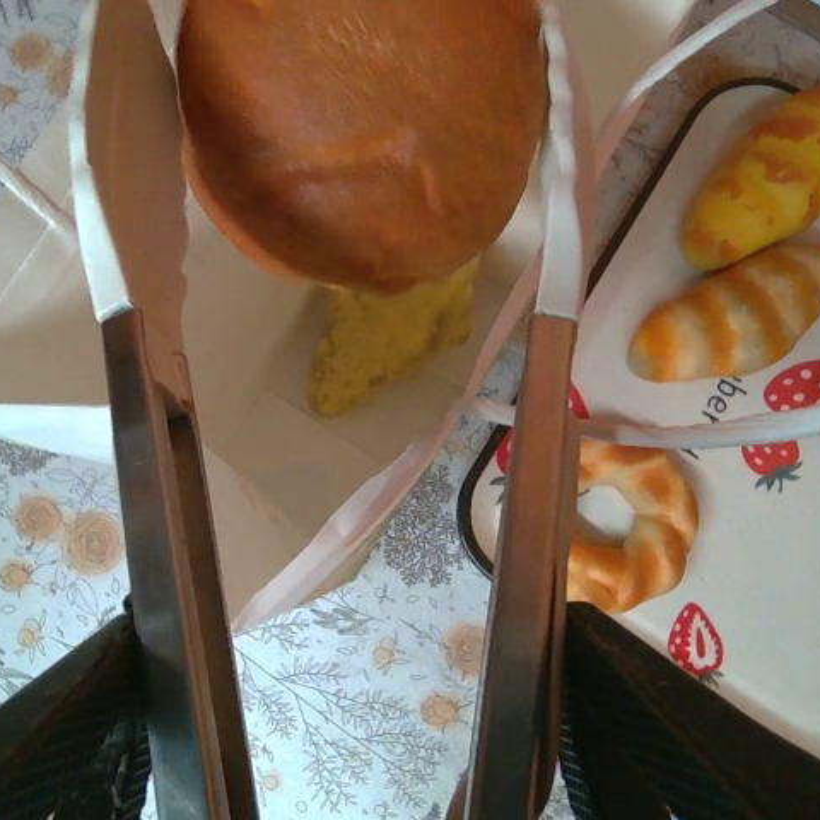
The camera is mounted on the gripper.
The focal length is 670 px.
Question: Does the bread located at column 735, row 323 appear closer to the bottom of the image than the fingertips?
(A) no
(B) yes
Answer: A

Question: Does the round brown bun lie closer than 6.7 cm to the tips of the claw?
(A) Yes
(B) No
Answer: B

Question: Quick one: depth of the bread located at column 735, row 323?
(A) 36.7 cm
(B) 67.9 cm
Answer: A

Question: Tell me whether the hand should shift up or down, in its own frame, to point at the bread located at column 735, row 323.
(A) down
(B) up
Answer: A

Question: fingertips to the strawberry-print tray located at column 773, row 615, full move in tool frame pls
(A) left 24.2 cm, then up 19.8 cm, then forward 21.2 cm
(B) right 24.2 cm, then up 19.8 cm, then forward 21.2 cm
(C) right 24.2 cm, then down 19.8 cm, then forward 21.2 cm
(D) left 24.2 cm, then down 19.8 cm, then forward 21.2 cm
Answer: C

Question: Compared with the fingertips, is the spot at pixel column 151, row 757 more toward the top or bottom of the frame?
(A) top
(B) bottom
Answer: B

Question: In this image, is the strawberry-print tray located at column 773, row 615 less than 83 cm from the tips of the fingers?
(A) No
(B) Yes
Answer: B

